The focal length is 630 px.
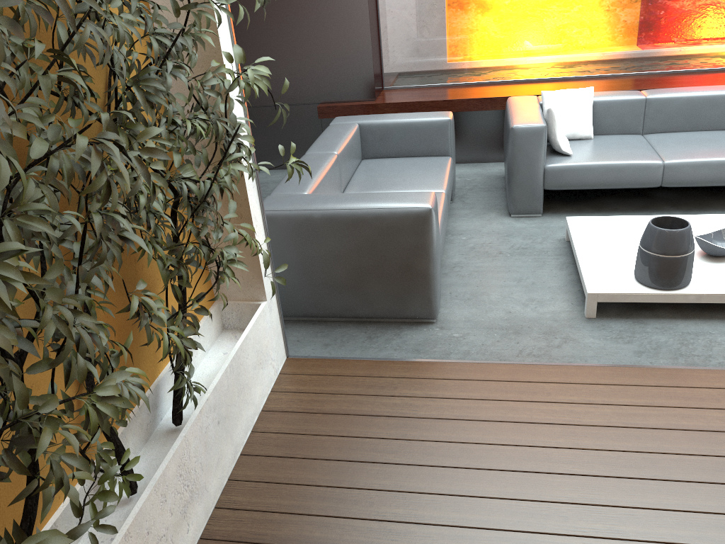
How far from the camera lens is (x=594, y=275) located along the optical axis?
3302 mm

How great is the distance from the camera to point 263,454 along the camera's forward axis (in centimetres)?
252

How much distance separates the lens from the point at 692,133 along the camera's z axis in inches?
179

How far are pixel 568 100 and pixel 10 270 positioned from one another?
4.34 m

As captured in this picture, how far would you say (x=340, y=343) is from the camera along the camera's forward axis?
3.22m

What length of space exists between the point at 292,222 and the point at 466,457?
4.69 ft

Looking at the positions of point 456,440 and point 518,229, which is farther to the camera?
point 518,229

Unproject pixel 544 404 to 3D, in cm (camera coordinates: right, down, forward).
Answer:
(76, 56, 264)

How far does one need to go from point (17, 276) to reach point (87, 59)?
4.19 feet

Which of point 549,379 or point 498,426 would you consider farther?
point 549,379

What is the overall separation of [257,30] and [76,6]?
162 inches

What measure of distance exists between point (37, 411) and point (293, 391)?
5.59 ft

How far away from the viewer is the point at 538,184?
431 cm

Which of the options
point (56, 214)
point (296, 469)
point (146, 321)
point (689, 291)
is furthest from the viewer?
point (689, 291)

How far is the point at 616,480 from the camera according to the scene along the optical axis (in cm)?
224

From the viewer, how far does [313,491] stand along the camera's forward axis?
7.63 ft

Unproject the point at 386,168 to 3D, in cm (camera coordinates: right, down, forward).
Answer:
(17, -74, 447)

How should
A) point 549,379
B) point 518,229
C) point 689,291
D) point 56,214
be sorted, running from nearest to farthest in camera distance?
point 56,214
point 549,379
point 689,291
point 518,229

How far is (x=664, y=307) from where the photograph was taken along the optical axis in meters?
3.24

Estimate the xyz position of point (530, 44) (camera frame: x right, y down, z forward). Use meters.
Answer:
(1.49, -2.01, 5.55)

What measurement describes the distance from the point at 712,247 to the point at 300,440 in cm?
234

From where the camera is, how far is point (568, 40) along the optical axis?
5.49 metres

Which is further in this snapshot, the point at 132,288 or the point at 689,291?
the point at 689,291
